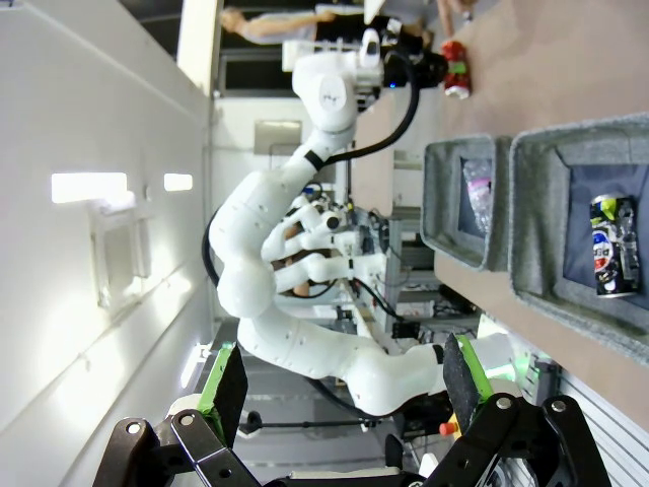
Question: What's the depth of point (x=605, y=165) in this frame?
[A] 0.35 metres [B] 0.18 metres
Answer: A

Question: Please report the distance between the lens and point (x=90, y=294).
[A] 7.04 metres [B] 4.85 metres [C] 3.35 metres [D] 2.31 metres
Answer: D

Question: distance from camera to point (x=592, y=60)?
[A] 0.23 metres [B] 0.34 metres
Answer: B

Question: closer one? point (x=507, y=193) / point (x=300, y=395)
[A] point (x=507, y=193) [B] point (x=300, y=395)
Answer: A

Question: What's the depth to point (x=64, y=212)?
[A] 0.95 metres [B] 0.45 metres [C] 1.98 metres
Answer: C

